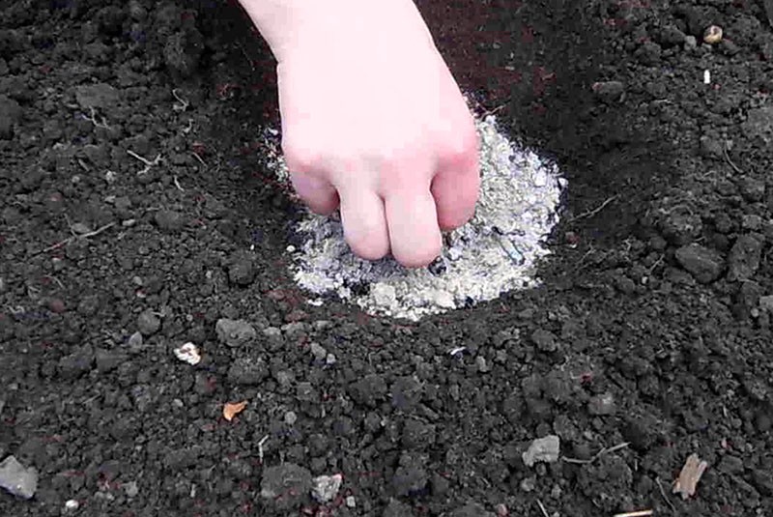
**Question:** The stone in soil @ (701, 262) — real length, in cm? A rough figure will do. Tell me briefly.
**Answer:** The object referred to as the stone in soil @ (701, 262) is roughly 2 centimeters long.

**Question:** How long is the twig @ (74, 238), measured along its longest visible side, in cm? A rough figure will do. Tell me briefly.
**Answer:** At its longest, the twig @ (74, 238) measures roughly 4 centimeters.

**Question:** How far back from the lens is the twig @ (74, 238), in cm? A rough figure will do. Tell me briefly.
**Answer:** From where the picture was taken, the twig @ (74, 238) is about 68 centimeters away.

